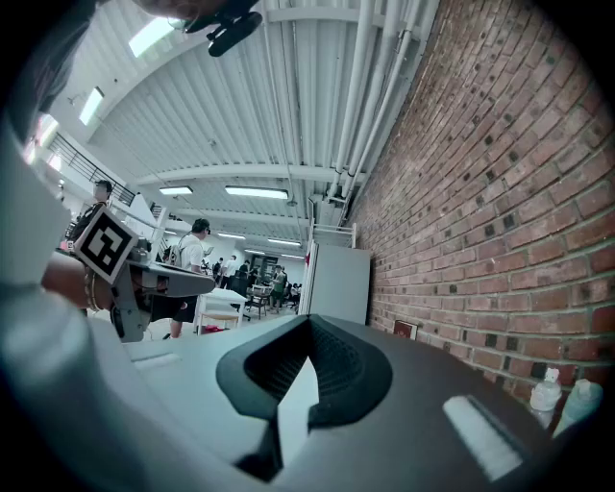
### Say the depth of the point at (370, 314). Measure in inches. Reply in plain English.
The point at (370, 314) has a depth from the camera of 45.9 in.

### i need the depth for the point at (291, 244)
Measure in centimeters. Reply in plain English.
The distance between the lens and the point at (291, 244) is 380.6 cm.

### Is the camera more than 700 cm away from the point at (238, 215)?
no

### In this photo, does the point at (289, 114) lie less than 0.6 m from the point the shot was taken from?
no

